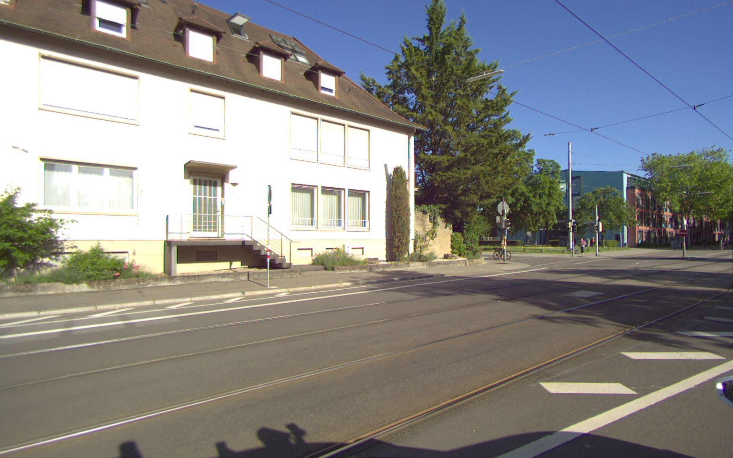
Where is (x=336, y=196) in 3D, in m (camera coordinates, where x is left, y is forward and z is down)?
(1.66, 19.16, -1.74)

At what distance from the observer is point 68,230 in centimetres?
1206

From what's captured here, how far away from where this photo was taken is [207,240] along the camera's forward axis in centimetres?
1344

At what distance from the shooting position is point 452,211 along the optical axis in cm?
2432

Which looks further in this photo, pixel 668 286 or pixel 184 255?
pixel 184 255

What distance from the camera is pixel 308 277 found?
45.8ft

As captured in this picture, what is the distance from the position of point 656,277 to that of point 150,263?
58.7 ft

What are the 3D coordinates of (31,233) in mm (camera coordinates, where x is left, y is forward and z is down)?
(10309, 11468, 42)

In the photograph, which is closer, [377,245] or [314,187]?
[314,187]

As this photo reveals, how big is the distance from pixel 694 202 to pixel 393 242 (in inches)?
3019

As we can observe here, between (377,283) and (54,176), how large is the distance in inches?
437

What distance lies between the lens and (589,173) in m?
72.2

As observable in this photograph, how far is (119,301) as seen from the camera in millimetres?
9335

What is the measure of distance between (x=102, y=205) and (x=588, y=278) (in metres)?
16.8

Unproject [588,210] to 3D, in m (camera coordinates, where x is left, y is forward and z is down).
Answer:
(-34.52, 59.27, -3.20)

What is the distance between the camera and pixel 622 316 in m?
6.97

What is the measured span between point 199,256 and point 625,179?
78.4 m

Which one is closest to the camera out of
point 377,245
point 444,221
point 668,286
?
point 668,286

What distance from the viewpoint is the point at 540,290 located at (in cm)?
1005

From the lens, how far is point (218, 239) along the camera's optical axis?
1362 cm

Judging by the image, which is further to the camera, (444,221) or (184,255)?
(444,221)

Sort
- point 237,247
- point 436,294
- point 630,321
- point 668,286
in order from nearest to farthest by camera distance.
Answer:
point 630,321
point 436,294
point 668,286
point 237,247

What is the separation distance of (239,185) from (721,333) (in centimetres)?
1489
